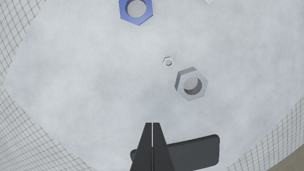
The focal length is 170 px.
**Please tell me the depth of the nut near (197, 89) as seen from the camera. [centimetres]**
Roughly 22.6cm.

**What is the depth value of the phone near (193, 153)? [centimetres]**
The depth is 26.7cm.

**Less than 60cm between the lens and pixel (234, 84)?**
Yes.

**Depth-wise, which is further back, pixel (70, 35) or pixel (106, 115)?**
I think pixel (106, 115).

**As seen in the photo, which lies farther from the camera: pixel (163, 28) or pixel (277, 95)?**
Pixel (277, 95) is deeper.

**From the nut near (197, 89), how far is the phone near (193, 153)? [centimetres]**
11.9cm

**What's the distance to pixel (96, 66) from the camera position? [centimetres]**
22.4cm, roughly.

**How far apart, point to point, are pixel (25, 115) and pixel (70, 35)? [centimetres]**
It's about 18.0cm.

